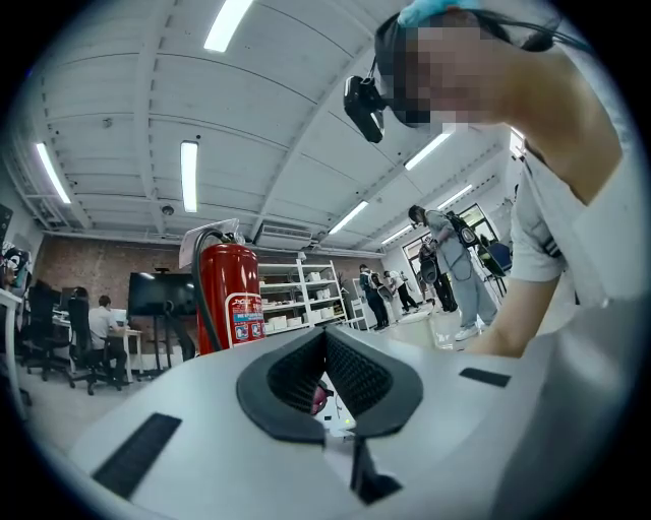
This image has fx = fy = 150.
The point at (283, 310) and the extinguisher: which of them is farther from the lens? The point at (283, 310).
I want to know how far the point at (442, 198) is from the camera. 3.8 metres.
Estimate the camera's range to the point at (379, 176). 2.9 metres.
